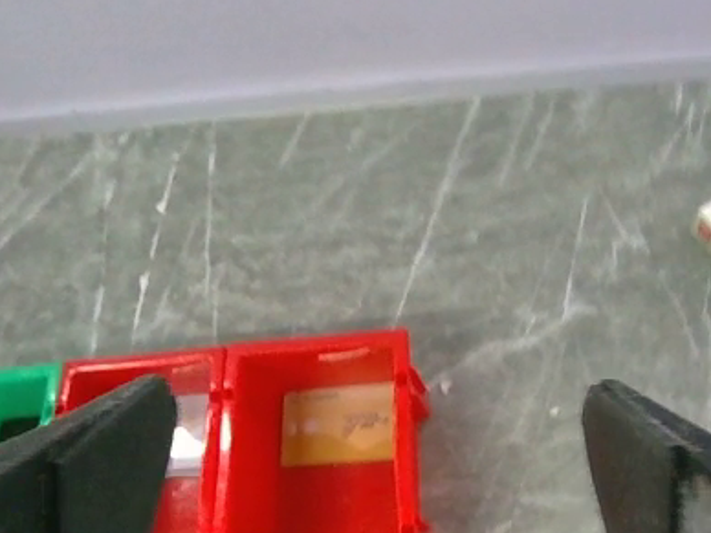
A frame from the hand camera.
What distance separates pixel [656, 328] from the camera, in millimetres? 479 millimetres
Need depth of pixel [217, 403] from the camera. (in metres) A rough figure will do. 0.46 metres
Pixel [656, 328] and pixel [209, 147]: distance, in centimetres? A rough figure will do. 41 centimetres
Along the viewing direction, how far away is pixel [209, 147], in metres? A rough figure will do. 0.66 metres
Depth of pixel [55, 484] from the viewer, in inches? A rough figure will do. 4 inches
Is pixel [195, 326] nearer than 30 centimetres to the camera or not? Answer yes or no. no
